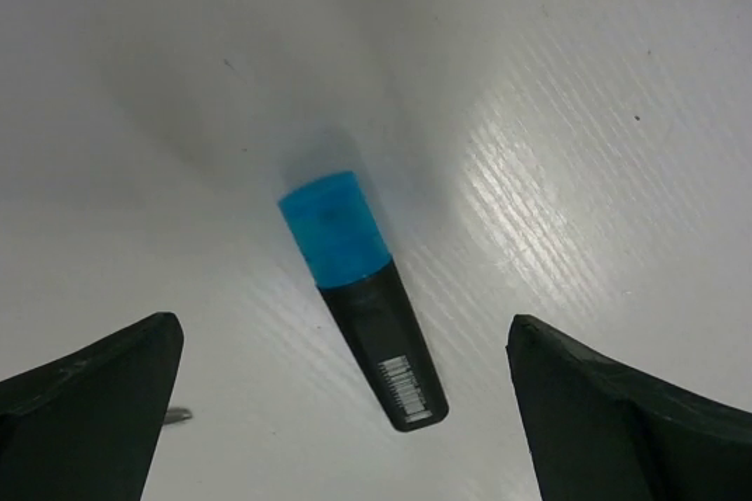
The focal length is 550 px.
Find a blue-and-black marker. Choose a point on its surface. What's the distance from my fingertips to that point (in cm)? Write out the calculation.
Where the fingertips would meet: pixel (341, 323), depth: about 14.9 cm
Blue-and-black marker: pixel (329, 219), depth: about 17.1 cm
Forward = object depth - fingertip depth = 17.1 - 14.9 = 2.2 cm
Right of the fingertips: about -0.5 cm
Down from the fingertips: about -3.0 cm
Distance = sqrt(forward^2 + right^2 + down^2) = sqrt(2.2^2 + (-0.5)^2 + (-3.0)^2) = 3.8 cm
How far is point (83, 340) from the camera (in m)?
0.207
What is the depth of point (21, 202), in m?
0.184
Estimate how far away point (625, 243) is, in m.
0.192
